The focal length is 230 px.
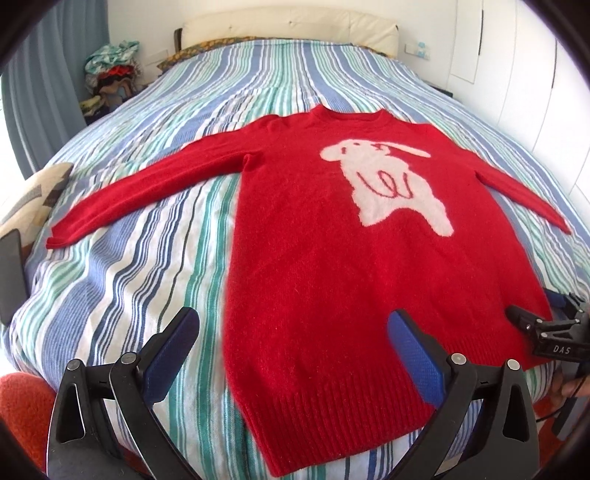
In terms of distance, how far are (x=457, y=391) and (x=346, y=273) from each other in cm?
12.0

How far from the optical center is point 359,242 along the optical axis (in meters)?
0.18

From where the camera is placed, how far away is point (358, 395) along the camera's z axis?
0.10m

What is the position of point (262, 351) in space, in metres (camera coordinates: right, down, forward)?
(-0.017, 0.064, 0.125)

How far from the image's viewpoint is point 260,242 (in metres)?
0.18

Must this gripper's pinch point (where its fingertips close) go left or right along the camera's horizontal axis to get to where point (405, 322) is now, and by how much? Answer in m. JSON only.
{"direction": "right", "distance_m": 0.052}

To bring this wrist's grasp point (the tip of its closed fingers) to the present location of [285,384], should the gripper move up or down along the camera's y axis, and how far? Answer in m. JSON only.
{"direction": "down", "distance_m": 0.043}

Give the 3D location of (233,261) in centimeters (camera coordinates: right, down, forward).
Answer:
(-4.5, 1.4, 17.1)

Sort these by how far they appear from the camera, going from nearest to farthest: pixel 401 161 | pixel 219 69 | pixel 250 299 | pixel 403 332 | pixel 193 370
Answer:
pixel 403 332
pixel 193 370
pixel 250 299
pixel 401 161
pixel 219 69

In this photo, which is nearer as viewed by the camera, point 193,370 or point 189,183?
point 193,370

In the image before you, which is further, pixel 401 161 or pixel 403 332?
pixel 401 161

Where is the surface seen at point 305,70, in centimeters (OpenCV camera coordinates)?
(7.2, -87.5, 90.5)

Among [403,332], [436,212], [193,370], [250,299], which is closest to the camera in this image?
[403,332]

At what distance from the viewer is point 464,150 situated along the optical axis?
1.057 ft

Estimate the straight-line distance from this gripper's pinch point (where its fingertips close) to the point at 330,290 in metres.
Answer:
0.04

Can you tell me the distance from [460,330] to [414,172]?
208 mm

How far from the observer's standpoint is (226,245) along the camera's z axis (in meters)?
0.19

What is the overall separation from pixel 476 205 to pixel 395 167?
0.12 m

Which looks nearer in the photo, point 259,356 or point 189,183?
point 259,356

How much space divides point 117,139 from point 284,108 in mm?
427

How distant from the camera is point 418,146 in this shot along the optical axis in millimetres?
307

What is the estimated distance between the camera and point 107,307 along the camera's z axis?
0.436ft

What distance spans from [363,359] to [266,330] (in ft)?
0.20

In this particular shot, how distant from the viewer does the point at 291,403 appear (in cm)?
10.2

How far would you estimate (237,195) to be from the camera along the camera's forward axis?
8.82 inches

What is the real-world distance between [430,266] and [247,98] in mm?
562

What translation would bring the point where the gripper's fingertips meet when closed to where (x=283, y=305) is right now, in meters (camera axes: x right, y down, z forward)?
(-0.005, 0.006, 0.015)
